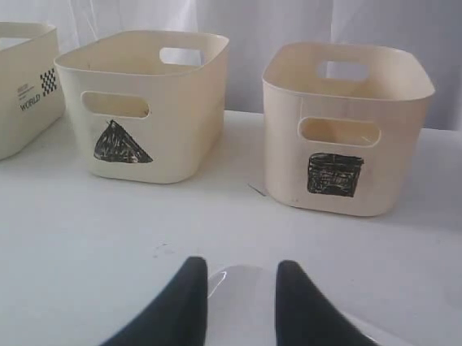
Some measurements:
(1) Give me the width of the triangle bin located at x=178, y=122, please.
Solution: 23.4cm
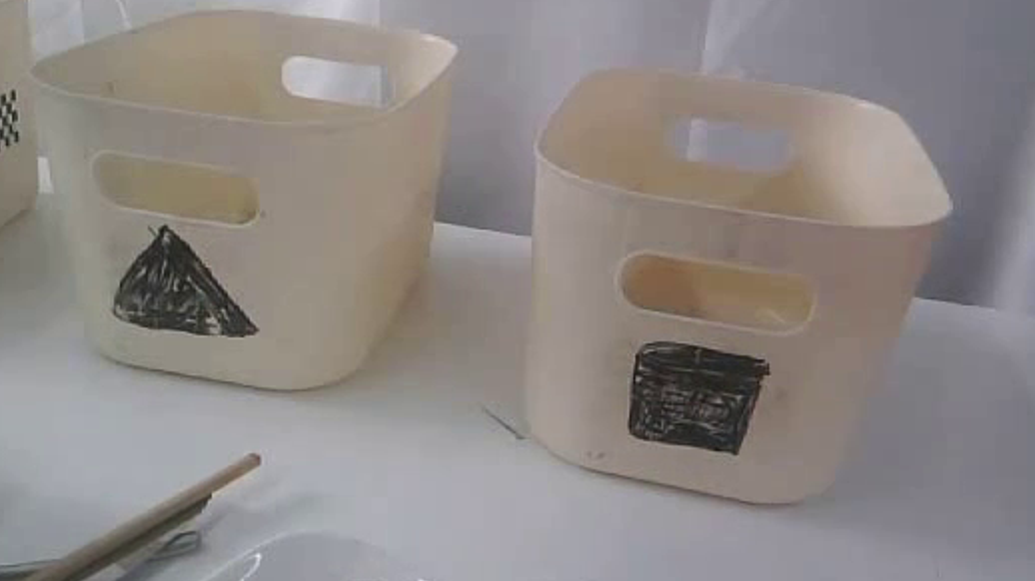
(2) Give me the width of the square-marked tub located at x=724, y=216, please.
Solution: 14.6cm
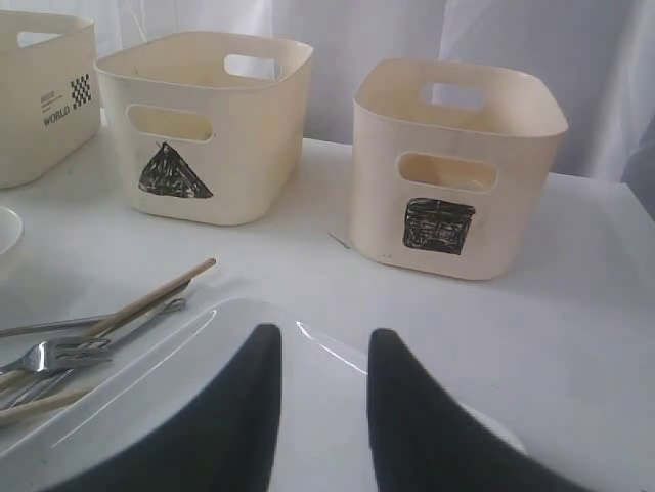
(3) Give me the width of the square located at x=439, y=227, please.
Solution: 5.1cm
